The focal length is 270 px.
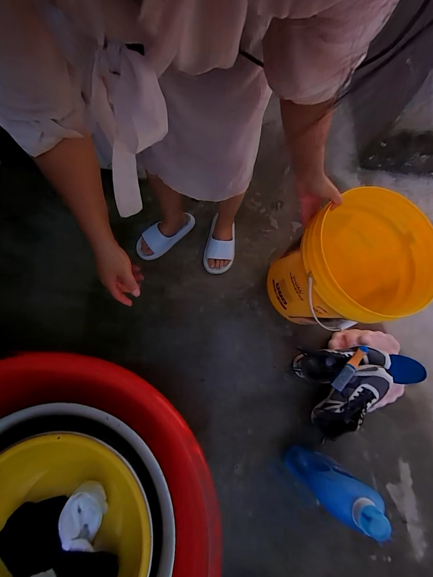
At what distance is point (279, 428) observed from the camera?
2.795 feet

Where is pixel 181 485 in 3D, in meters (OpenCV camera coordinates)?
(-0.065, 0.363, 0.488)

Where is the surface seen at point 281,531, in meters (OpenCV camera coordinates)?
(0.193, 0.721, 0.789)

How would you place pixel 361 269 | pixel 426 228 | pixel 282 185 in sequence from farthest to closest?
1. pixel 282 185
2. pixel 361 269
3. pixel 426 228

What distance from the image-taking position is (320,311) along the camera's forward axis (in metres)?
0.687

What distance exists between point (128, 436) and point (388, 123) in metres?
1.272

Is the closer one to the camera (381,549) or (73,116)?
(73,116)

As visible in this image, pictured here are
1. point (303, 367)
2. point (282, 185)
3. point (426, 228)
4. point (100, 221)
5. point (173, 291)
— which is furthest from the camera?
point (282, 185)

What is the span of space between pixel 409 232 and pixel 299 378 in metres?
0.540

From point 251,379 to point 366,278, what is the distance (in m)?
0.489

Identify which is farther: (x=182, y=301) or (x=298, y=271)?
(x=182, y=301)

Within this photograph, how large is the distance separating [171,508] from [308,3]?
2.296 ft

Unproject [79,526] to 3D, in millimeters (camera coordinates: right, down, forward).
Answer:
(-265, 461, 513)

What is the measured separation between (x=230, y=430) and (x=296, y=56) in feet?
3.026

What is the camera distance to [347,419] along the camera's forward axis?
2.519 ft

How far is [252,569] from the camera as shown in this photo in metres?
0.762

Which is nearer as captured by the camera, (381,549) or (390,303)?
(390,303)

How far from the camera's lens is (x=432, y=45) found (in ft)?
2.472

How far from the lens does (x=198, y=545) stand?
0.460 metres

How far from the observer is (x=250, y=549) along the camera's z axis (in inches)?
30.61

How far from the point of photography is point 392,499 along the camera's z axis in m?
0.824

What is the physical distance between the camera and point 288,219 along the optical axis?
109.3 centimetres

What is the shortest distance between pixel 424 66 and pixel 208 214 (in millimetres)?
807
